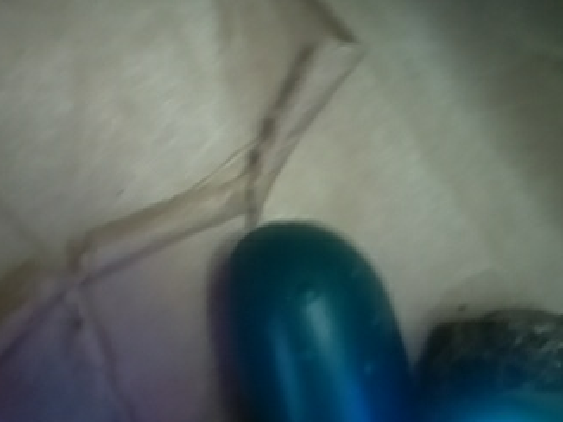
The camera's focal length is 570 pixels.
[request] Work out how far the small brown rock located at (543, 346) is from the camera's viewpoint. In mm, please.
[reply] approximately 83 mm
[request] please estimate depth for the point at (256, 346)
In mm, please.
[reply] approximately 74 mm
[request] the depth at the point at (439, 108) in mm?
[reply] approximately 92 mm
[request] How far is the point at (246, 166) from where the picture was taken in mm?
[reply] approximately 86 mm
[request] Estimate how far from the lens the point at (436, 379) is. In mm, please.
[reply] approximately 87 mm
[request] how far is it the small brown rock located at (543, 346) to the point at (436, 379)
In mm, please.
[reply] approximately 16 mm
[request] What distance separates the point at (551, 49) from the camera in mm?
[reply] approximately 94 mm
